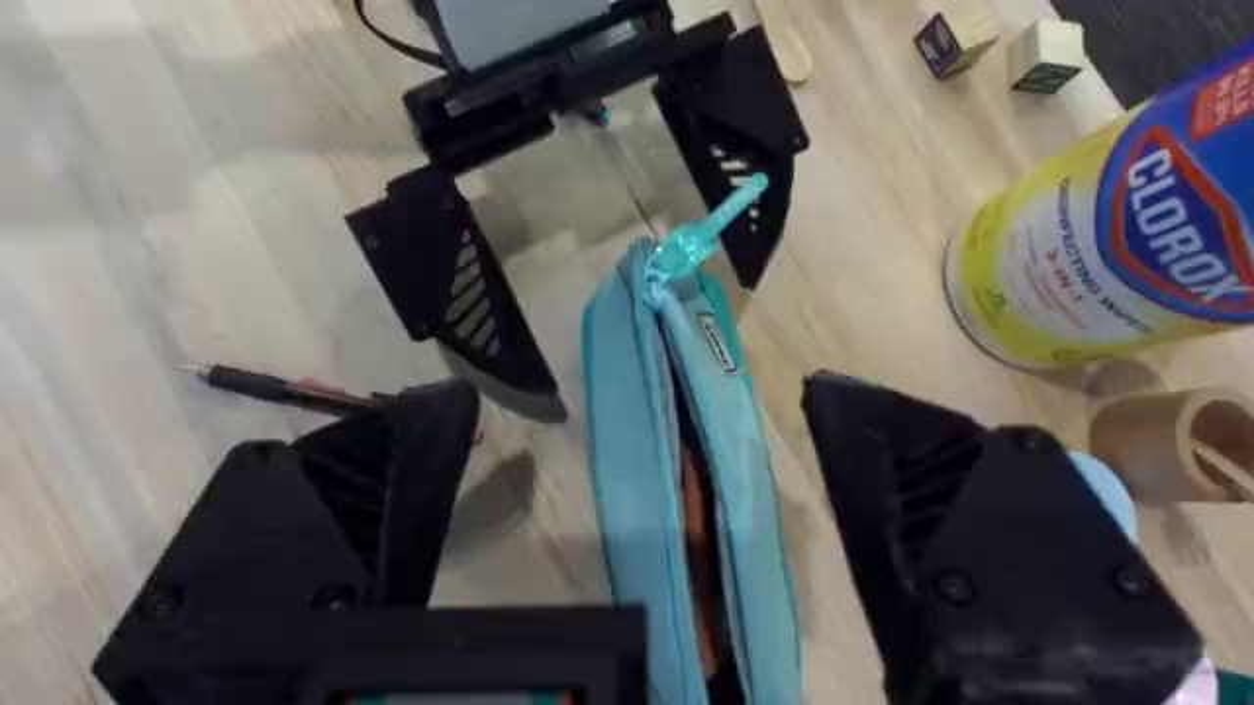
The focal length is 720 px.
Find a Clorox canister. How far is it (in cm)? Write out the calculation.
Position in the image: (1117, 216)
Edges: (1080, 139), (1197, 336)
Apparent size = sqrt((1197 - 1080)**2 + (336 - 139)**2) = 229 px
Actual size ~ 10.0 cm
Depth = focal length * actual size / apparent size = 720 * 10.0 / 229 = 31.4 cm
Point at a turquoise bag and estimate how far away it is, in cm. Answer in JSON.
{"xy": [675, 461], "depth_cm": 28.0}
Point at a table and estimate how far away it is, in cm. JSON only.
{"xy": [159, 177], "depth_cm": 36.3}
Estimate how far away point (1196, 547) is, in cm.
40.9
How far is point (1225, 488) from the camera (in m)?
0.36
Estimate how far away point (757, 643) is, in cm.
28.3
